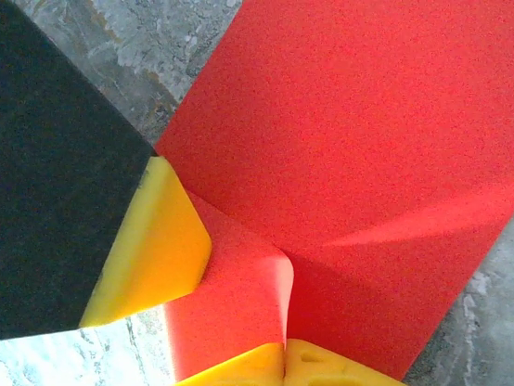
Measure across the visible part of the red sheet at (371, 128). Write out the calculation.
Physical span ≈ 9.8 cm
Endpoints: (227, 33), (508, 220)
Span in the image = √((508 − 227)² + (220 − 33)²) = 338 px
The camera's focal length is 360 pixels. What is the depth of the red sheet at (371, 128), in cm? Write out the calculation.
Distance = focal length × physical span / span in the image = 360 × 9.8 / 338 = 10.4 cm
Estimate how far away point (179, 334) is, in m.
0.107
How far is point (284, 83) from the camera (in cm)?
10.7
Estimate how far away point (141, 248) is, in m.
0.072
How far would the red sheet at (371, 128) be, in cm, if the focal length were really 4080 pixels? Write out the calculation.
Distance = focal length × physical span / span in the image = 4080 × 9.8 / 338 = 118.3 cm
